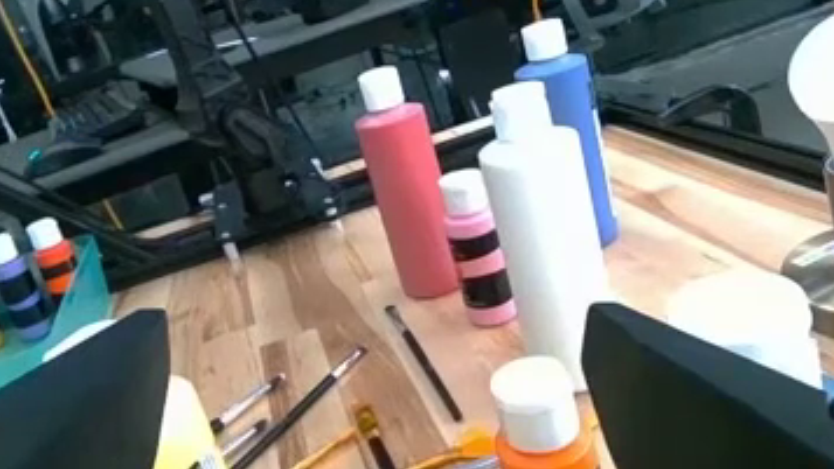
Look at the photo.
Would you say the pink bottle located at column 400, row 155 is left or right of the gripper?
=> right
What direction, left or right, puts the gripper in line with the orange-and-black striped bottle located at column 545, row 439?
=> right
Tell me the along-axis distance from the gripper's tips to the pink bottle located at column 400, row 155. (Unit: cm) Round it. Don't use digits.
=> forty centimetres
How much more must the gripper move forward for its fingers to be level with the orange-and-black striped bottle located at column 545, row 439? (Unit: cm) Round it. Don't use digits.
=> eleven centimetres
